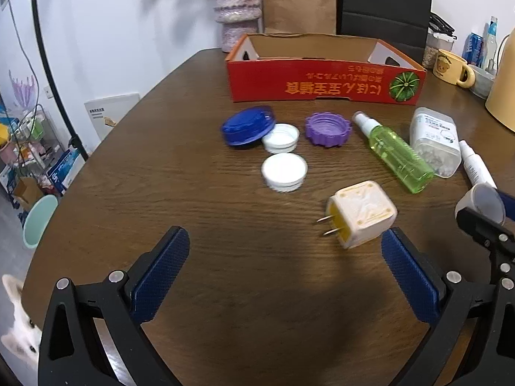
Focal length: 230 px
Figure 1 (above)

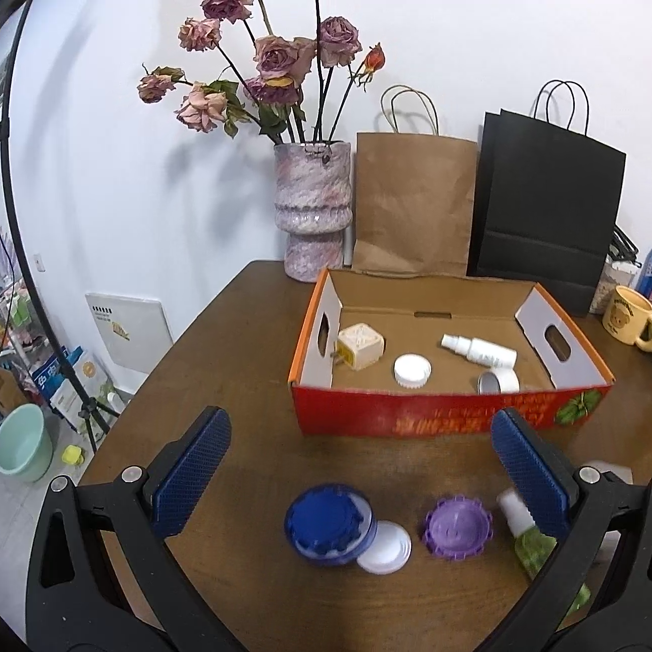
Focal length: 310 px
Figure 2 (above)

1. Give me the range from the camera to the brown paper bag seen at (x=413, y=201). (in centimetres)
48.0 centimetres.
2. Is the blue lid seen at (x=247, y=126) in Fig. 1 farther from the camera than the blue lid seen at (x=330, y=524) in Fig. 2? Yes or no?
Yes.
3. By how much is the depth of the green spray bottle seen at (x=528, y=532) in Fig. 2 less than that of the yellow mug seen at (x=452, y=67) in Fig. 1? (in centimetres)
28.4 centimetres.
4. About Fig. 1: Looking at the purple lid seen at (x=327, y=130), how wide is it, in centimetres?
5.5 centimetres.
